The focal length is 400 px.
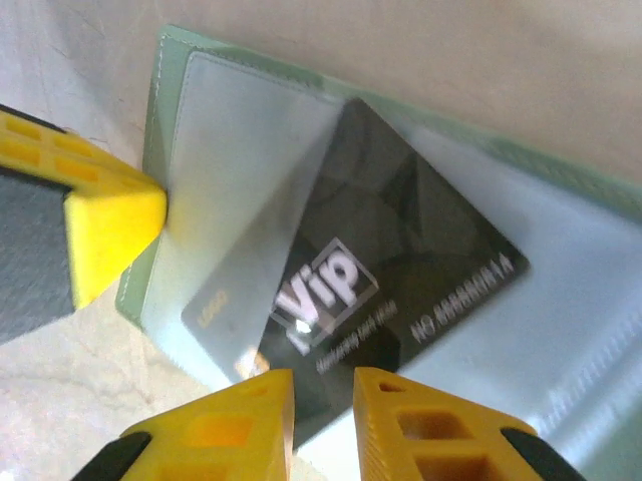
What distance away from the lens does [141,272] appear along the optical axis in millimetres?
141

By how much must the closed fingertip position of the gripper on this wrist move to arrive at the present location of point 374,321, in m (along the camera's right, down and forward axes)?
(0.012, -0.016, 0.002)

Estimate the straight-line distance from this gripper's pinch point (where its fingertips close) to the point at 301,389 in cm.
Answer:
1.6

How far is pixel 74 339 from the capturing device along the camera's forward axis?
17.6 cm

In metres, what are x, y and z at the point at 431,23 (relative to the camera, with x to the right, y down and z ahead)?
(0.026, -0.049, 0.087)

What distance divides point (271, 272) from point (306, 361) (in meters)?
0.026

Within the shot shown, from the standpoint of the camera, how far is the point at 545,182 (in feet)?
0.246

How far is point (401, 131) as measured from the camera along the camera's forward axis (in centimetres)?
8.6

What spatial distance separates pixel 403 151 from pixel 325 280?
0.036m

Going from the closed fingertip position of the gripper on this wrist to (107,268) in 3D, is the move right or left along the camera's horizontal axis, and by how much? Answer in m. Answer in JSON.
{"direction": "left", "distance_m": 0.058}

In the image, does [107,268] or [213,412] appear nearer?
[213,412]

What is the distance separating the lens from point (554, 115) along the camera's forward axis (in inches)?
3.12

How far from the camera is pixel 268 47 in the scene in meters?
0.107

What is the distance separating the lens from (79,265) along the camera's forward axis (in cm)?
9.8

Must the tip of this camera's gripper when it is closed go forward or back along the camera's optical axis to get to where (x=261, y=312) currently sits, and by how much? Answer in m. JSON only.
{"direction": "forward", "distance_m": 0.018}

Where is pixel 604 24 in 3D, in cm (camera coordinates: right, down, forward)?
(5.4, -4.1, 7.3)

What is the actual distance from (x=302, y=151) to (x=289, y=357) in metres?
0.055

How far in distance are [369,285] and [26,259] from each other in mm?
80

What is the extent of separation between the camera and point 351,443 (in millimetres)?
104

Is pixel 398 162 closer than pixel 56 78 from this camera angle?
Yes

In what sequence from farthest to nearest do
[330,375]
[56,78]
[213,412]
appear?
[56,78], [330,375], [213,412]

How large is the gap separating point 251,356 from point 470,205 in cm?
7.4

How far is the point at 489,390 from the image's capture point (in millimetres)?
86

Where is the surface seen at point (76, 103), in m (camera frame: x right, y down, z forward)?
(-0.092, -0.053, 0.149)

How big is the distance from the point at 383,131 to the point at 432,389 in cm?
5.5

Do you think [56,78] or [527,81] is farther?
[56,78]

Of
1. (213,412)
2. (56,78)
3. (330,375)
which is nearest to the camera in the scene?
(213,412)
